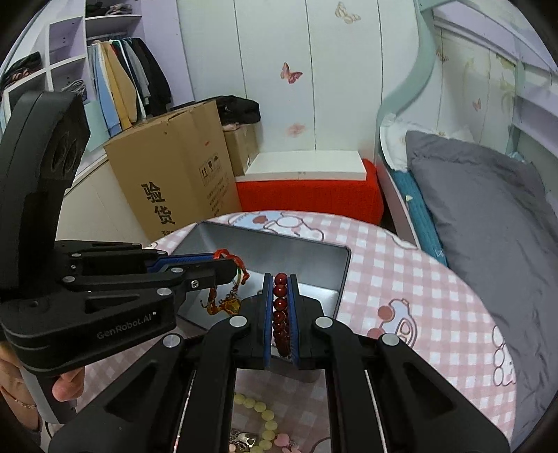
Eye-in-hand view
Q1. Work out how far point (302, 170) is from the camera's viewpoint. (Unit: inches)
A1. ~41.7 inches

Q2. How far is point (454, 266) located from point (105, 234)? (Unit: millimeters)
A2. ~1293 millimeters

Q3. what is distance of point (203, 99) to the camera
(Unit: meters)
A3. ~1.119 meters

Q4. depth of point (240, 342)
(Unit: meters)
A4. ~0.071 meters

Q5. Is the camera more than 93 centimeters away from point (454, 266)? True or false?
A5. False

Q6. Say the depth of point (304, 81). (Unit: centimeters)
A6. ~98.7 centimeters

